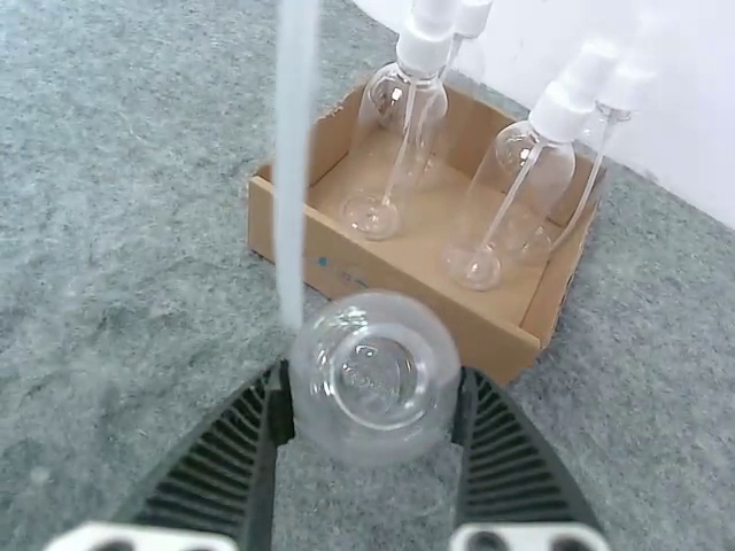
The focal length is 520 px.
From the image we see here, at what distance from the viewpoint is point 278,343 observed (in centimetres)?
25.4

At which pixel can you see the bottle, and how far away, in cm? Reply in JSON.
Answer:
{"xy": [373, 372], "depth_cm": 12.5}

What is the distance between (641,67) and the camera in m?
0.24

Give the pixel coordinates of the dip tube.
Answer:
(296,172)

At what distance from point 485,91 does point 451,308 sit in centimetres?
27.8

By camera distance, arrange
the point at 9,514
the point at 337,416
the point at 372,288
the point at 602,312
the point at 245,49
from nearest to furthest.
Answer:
the point at 337,416 → the point at 9,514 → the point at 372,288 → the point at 602,312 → the point at 245,49

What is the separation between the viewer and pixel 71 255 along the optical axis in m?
0.26

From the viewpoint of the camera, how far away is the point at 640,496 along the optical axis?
24.9cm

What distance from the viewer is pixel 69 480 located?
19.9cm

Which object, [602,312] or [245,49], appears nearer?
[602,312]

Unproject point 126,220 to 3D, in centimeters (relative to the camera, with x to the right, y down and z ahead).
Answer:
(-13.3, -2.9, 27.5)

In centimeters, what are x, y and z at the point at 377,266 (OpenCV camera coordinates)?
(-0.1, -0.4, 24.1)

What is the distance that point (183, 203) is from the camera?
0.29m

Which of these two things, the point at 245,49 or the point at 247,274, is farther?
the point at 245,49

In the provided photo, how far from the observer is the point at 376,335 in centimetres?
12.9

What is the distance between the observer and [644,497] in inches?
9.83

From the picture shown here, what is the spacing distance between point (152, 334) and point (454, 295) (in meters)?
0.14

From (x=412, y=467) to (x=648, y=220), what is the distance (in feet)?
0.87

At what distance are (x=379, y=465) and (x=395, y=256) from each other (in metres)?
0.19
